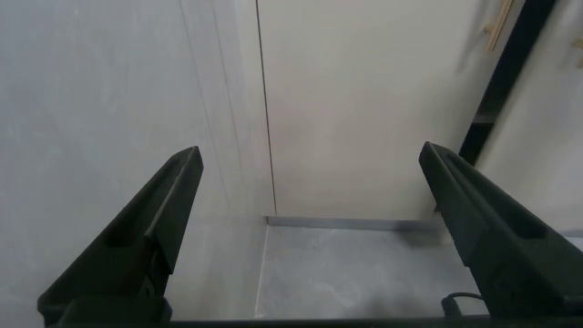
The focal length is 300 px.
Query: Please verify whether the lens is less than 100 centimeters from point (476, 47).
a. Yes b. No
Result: a.
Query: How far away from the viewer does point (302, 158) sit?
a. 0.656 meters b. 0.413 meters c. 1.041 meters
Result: a.
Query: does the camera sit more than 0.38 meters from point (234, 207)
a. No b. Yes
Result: b.
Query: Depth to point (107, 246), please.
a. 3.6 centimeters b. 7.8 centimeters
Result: b.
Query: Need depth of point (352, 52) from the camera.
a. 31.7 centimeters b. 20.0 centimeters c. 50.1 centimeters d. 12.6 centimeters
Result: c.
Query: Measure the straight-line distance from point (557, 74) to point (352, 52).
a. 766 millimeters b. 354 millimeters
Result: b.
